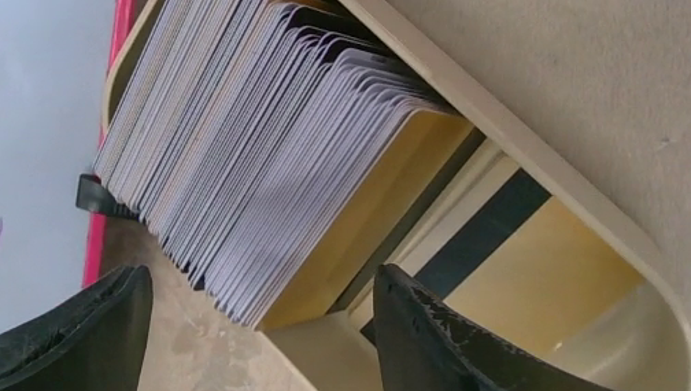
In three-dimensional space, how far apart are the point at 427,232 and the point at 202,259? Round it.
The estimated distance from the point at 202,259 to the point at 427,232 is 8cm.
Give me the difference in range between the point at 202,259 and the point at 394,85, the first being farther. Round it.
From the camera, the point at 202,259 is more distant than the point at 394,85 by 3cm.
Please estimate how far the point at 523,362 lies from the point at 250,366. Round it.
The straight-line distance between the point at 523,362 and the point at 250,366 is 19cm.
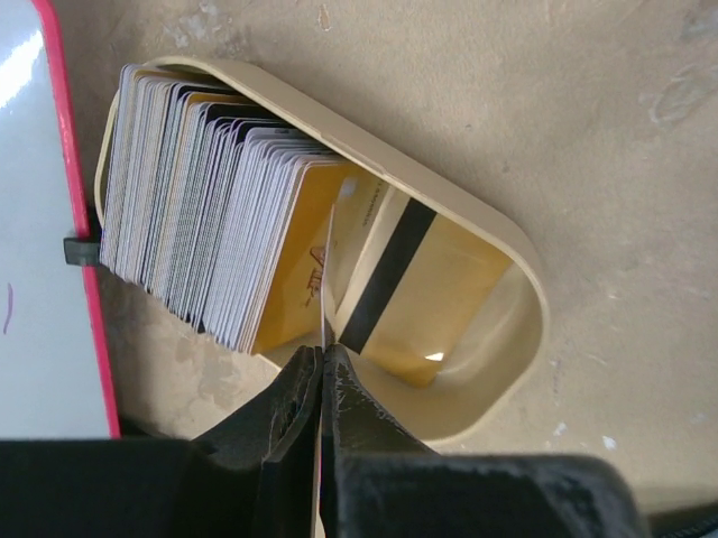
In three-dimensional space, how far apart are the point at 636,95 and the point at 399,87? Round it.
The estimated distance from the point at 399,87 to the point at 636,95 is 8cm.
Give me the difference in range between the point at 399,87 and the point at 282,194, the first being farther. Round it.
From the camera, the point at 399,87 is more distant than the point at 282,194 by 3cm.
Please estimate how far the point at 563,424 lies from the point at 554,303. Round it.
The straight-line distance between the point at 563,424 and the point at 554,303 is 6cm.
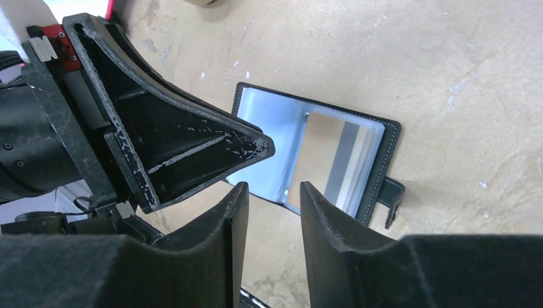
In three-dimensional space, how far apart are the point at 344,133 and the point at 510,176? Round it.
The estimated distance from the point at 510,176 to the point at 344,133 is 11cm.
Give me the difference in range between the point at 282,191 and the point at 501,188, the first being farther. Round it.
From the camera, the point at 282,191 is more distant than the point at 501,188 by 9cm.
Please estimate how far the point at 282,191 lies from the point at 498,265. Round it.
The straight-line distance between the point at 282,191 and the point at 498,265 is 23cm.
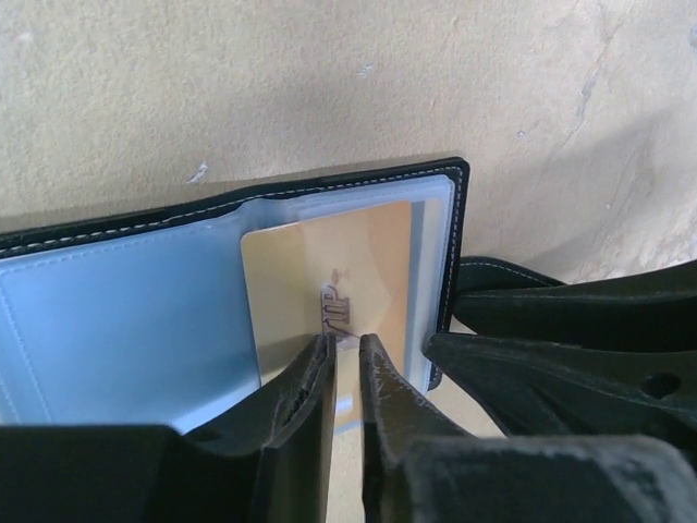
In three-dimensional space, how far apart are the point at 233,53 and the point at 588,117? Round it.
The estimated distance from the point at 588,117 to the point at 233,53 is 15cm.
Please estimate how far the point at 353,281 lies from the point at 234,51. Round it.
The straight-line distance between the point at 353,281 and the point at 234,51 is 8cm.
